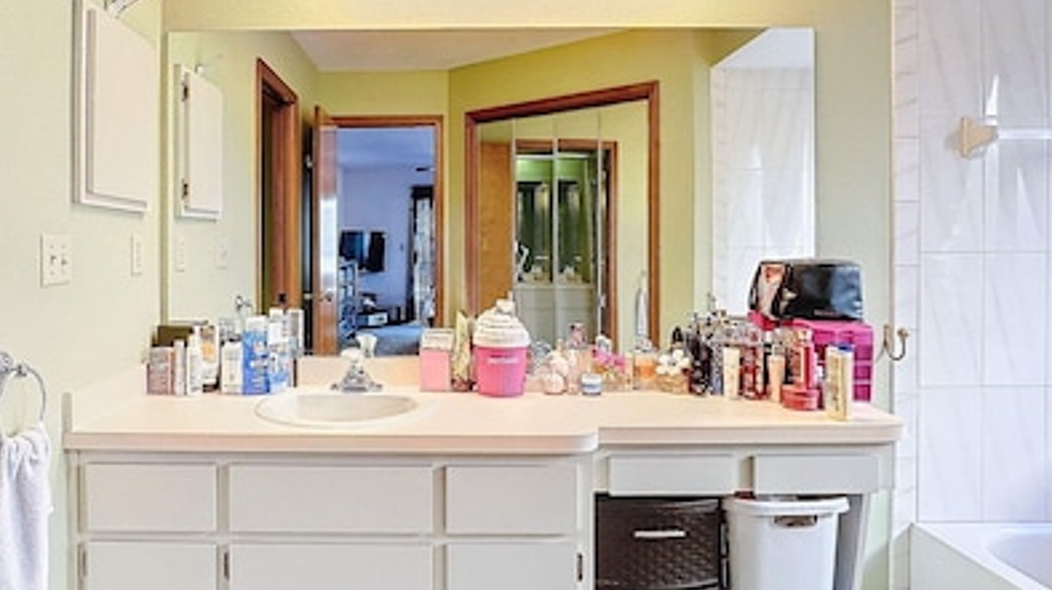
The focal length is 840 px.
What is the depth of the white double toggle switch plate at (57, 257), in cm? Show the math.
Opposite edges: (54, 233), (54, 286)
Physical span ≈ 12.1 cm
Apparent span = 286 - 233 = 53 px
Depth = focal length * physical span / apparent span = 840 * 12.1 / 53 = 191.8 cm
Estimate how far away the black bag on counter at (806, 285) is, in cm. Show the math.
Opposite edges: (750, 289), (862, 289)
Physical span ≈ 33.5 cm
Apparent span = 862 - 750 = 112 px
Depth = focal length * physical span / apparent span = 840 * 33.5 / 112 = 251.2 cm
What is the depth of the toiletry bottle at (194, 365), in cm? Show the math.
Opposite edges: (195, 326), (195, 395)
Physical span ≈ 20.1 cm
Apparent span = 395 - 326 = 69 px
Depth = focal length * physical span / apparent span = 840 * 20.1 / 69 = 244.7 cm
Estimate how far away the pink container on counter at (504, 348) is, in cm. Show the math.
Opposite edges: (500, 299), (500, 398)
Physical span ≈ 28.7 cm
Apparent span = 398 - 299 = 99 px
Depth = focal length * physical span / apparent span = 840 * 28.7 / 99 = 243.5 cm
